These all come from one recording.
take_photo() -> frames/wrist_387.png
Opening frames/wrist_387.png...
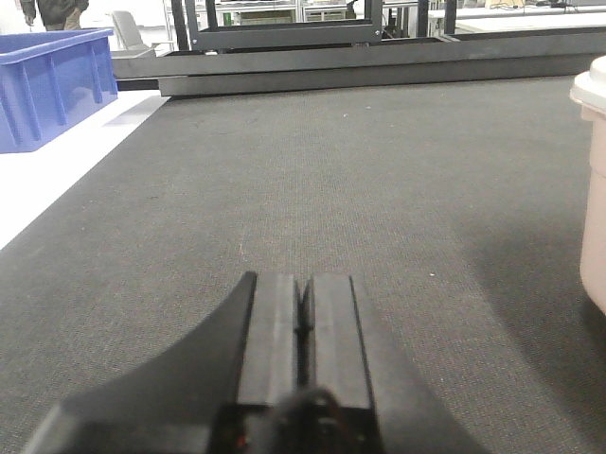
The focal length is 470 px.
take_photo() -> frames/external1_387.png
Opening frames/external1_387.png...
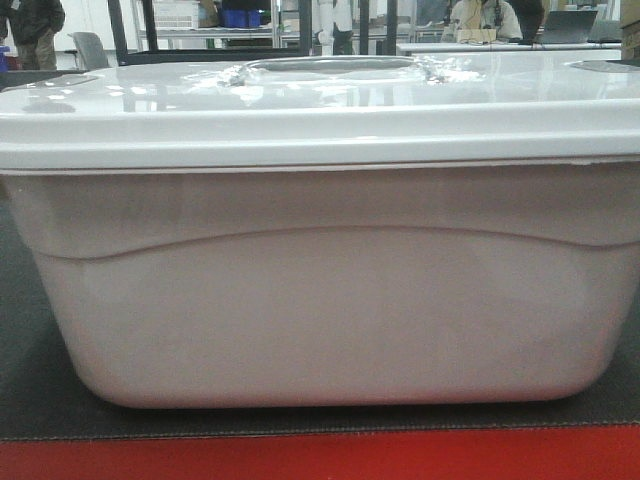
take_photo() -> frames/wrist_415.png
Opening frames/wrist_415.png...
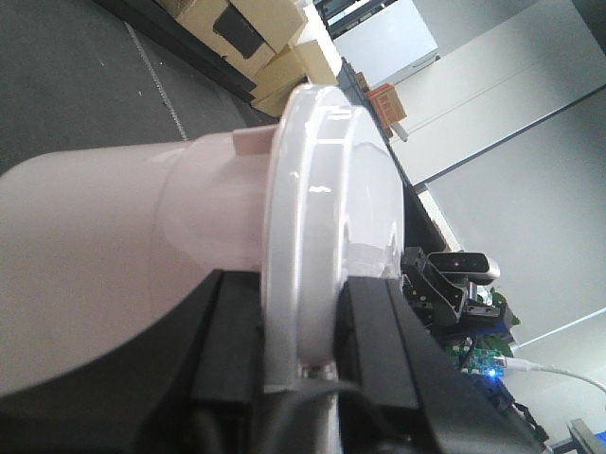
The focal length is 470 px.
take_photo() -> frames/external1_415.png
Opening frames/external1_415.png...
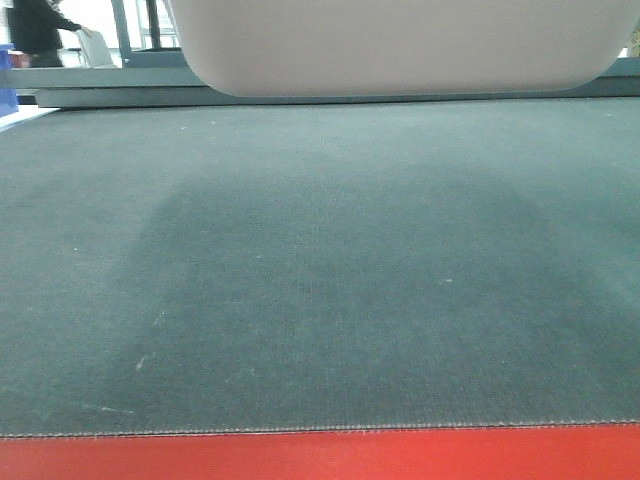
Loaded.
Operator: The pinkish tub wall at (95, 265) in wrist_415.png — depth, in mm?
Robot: Roughly 143 mm from the viewpoint.
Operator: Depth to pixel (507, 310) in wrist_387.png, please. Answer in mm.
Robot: Approximately 315 mm.
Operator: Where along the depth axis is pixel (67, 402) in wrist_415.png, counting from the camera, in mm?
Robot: It's roughly 61 mm from the lens.
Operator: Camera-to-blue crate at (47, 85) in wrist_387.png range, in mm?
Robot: 806 mm, roughly.
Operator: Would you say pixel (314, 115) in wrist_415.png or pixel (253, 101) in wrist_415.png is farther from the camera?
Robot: Pixel (253, 101) in wrist_415.png is further away.
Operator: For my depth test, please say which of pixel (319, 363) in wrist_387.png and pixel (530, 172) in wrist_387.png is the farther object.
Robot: Looks like pixel (530, 172) in wrist_387.png.
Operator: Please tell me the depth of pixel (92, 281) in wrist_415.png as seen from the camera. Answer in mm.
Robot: Somewhere near 143 mm.
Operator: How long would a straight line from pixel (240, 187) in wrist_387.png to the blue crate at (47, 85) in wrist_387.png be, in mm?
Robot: Roughly 481 mm in a straight line.
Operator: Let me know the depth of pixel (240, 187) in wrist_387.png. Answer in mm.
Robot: Somewhere near 541 mm.
